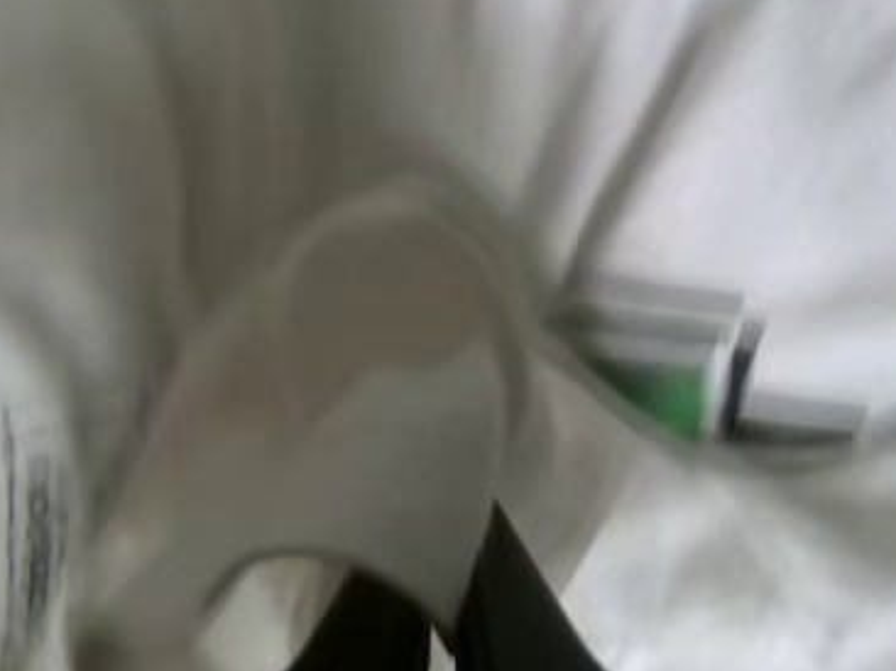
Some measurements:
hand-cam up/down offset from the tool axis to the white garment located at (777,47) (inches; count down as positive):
-1.3
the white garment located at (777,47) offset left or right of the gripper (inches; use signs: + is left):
-3.3
